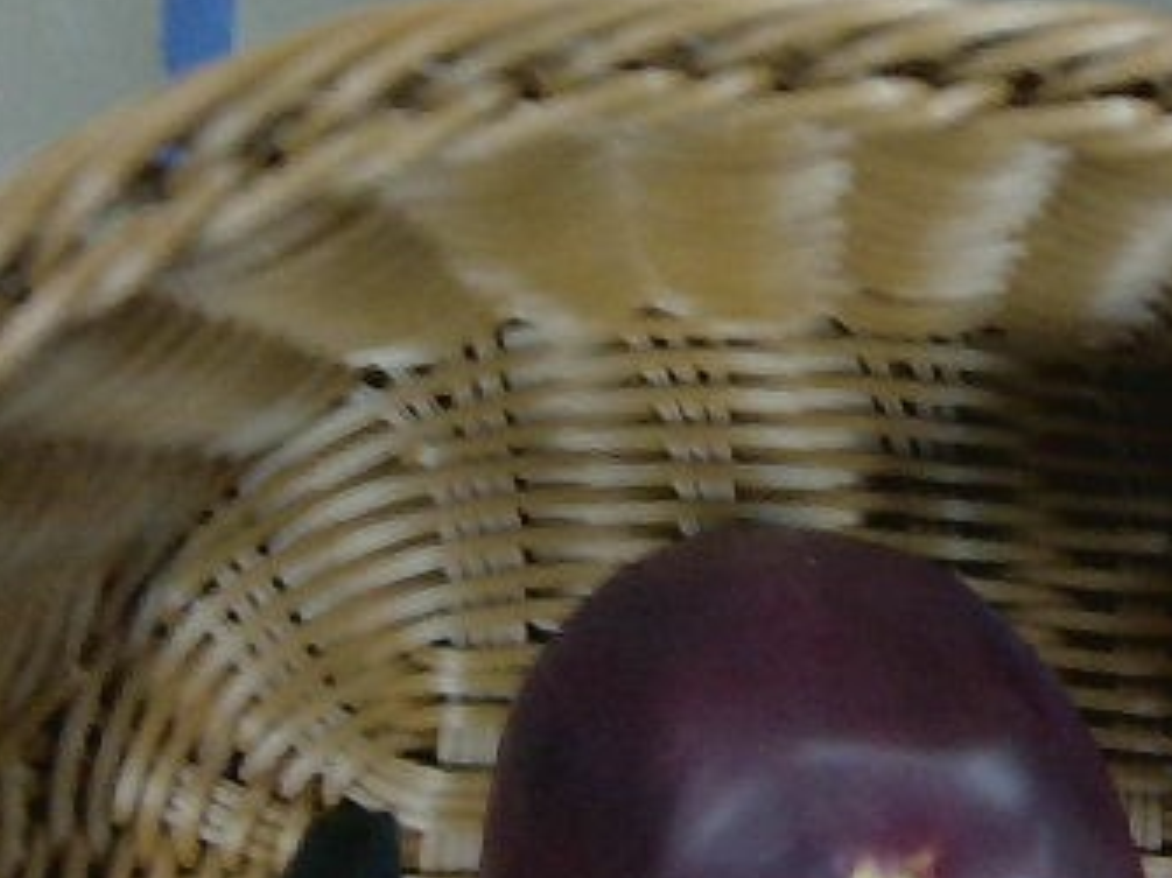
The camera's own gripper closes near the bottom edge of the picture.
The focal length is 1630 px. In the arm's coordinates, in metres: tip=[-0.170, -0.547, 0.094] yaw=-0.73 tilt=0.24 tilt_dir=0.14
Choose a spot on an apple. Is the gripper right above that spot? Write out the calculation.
Apple: pixel (809, 837)
Going straight down, the gripper lands at: (871, 818)
Error right in the picture ≈ -0.006 m
Error up in the picture ≈ -0.002 m
Picture right, in the arm's axes = (cos(yaw), sin(yaw)) = (cos(-0.73), sin(-0.73)) = (0.745, -0.667)
Picture up, in the arm's axes = (-sin(yaw), cos(yaw)) = (0.667, 0.745)
Move = error right * picture right + error up * picture up = -0.006 * (0.745, -0.667) + (-0.002) * (0.667, 0.745) = (-0.006, 0.003) m
Target = tip + move = (-0.170, -0.547) + (-0.006, 0.003) = (-0.176, -0.544) m
Length of the move = sqrt((-0.006)^2 + 0.003^2) = 0.007 m
Lined up (within 0.02 m)? 0.007 < 0.02, so yes
